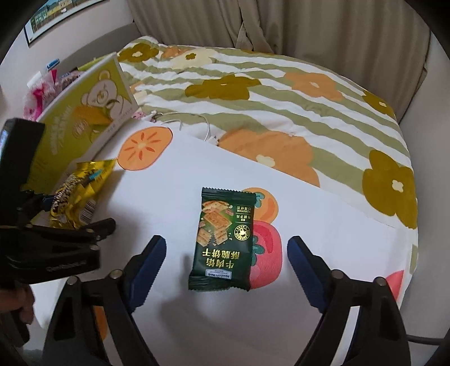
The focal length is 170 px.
> Judging by the image, how wide do you think the dark green cracker packet is in centimetres? Digits only.
4.6
> How far from the white sheet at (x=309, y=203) is the dark green cracker packet at (x=222, y=239) in centimetres? Digits only.
9.0
